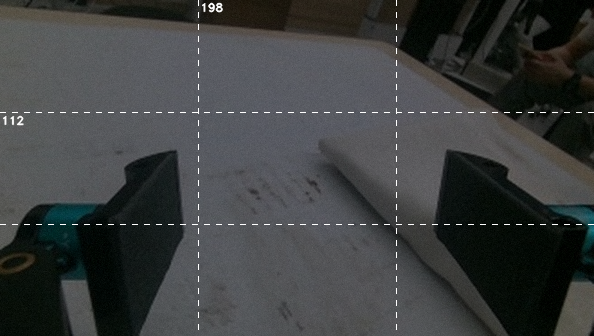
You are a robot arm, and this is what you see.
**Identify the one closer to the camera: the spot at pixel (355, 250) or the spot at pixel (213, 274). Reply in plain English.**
Should be the spot at pixel (213, 274).

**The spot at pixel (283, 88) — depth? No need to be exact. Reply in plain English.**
The spot at pixel (283, 88) sits about 38 cm away.

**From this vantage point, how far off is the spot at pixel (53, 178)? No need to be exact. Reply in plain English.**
Roughly 20 cm from the viewpoint.

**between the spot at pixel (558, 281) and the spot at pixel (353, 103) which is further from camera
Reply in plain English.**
The more distant is the spot at pixel (353, 103).

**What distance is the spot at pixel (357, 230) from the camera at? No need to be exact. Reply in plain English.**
24 cm, roughly.

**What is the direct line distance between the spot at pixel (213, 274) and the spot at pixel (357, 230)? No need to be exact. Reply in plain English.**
Estimated: 10 cm.

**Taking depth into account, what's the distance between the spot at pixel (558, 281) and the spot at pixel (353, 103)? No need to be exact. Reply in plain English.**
Roughly 34 cm.

